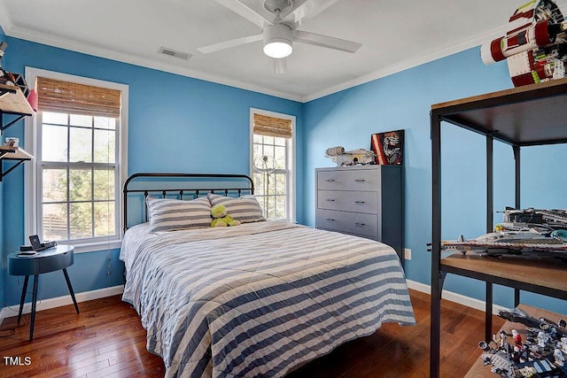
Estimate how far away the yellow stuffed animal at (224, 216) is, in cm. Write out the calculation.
Endpoints: (210, 223), (240, 223)
True size ~ 31.9 cm
Apparent size = 240 - 210 = 30 px
Focal length ~ 280 px
Depth = focal length * true size / apparent size = 280 * 31.9 / 30 = 297.7 cm
